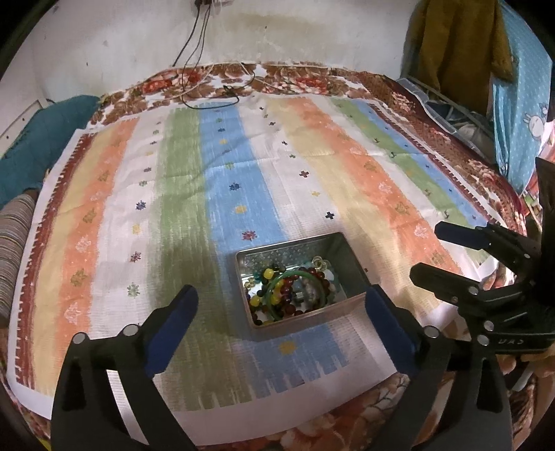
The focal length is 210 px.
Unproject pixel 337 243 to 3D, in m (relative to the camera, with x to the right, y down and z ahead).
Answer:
(0.075, 0.019, 0.280)

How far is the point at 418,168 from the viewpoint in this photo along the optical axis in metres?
0.54

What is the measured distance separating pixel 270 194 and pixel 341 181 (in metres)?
0.16

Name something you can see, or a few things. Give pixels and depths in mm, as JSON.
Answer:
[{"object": "bed", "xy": [193, 194], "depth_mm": 369}, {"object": "tin", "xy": [353, 265], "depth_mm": 251}, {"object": "jewelry", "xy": [291, 290], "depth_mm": 269}]

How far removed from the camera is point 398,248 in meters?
0.34

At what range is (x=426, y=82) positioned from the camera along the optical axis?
2.695 feet

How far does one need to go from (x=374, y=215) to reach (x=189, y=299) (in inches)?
14.64

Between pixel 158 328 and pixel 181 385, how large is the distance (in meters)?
0.19

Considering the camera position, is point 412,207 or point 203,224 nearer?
point 203,224

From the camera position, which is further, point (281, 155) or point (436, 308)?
point (281, 155)

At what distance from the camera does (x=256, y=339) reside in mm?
227

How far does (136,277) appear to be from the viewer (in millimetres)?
255

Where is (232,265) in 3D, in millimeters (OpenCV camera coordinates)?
(-69, 52, 295)

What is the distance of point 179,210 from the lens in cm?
34.2

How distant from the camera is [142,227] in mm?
310

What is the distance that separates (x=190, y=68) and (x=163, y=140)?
57.3 cm

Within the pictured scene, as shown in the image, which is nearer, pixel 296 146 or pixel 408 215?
pixel 408 215

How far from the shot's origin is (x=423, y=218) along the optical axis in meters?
0.40
